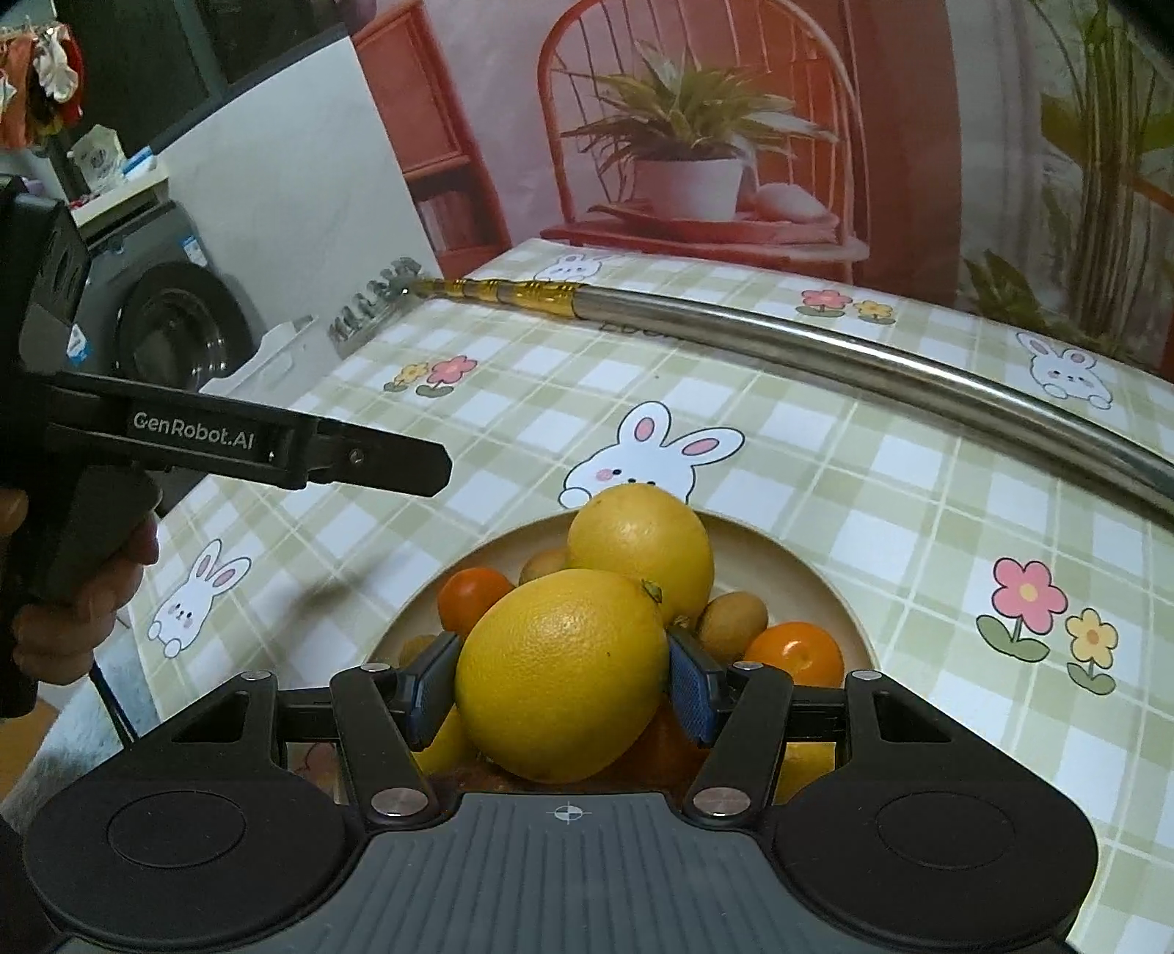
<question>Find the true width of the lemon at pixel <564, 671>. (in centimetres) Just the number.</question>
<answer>5</answer>
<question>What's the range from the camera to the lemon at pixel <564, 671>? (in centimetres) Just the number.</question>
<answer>11</answer>
